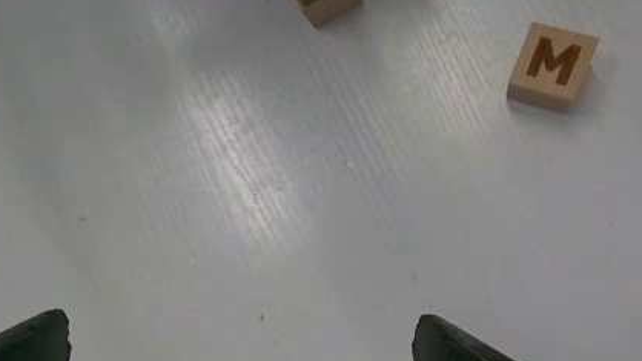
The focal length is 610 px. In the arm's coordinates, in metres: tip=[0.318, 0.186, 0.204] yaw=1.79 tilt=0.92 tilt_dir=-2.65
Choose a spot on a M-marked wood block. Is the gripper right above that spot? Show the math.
M-marked wood block: at (550, 71)
Spot straight below the gripper: (373, 285)
Offset right in the picture ≈ 0.086 m
Offset up in the picture ≈ 0.099 m
Picture right, in the arm's axes = (cos(yaw), sin(yaw)) = (cos(1.79), sin(1.79)) = (-0.217, 0.976)
Picture up, in the arm's axes = (-sin(yaw), cos(yaw)) = (-0.976, -0.217)
Move = offset right × picture right + offset up × picture up = 0.086 × (-0.217, 0.976) + 0.099 × (-0.976, -0.217) = (-0.115, 0.062) m
Goal = tip + move = (0.318, 0.186) + (-0.115, 0.062) = (0.203, 0.248) m
Distance to move = √((-0.115)² + 0.062²) = 0.131 m
Lined up (within 0.02 m)? 0.131 ≥ 0.02, so no
